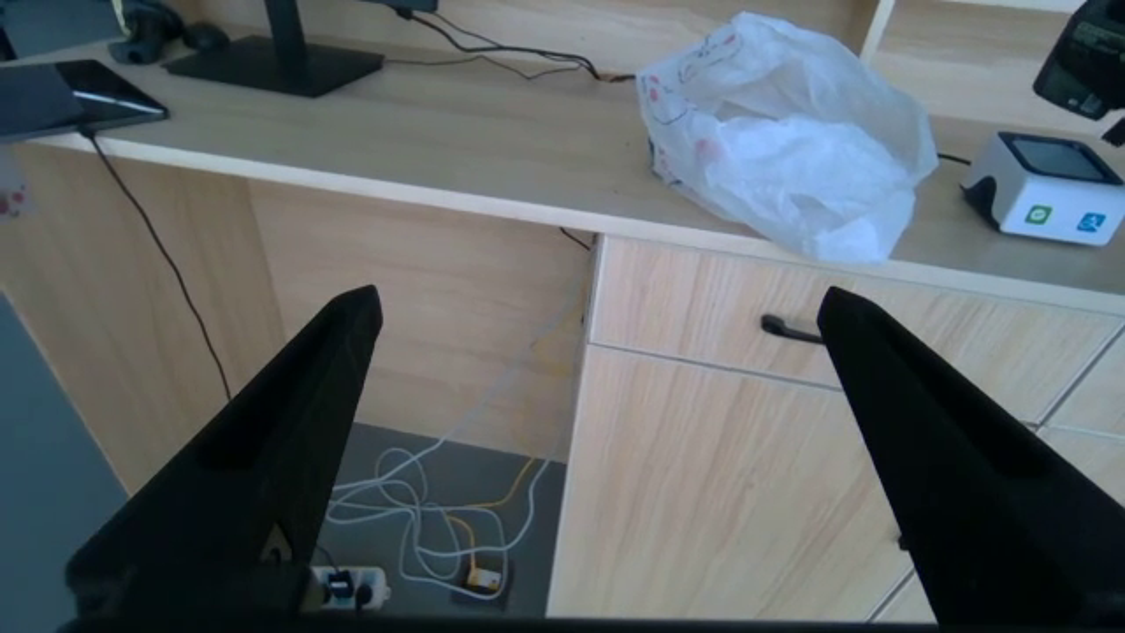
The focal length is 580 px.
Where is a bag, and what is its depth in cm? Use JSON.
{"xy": [793, 130], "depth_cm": 44.3}
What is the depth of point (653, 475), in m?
0.698
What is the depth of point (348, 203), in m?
1.070
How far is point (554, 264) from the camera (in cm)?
106.7
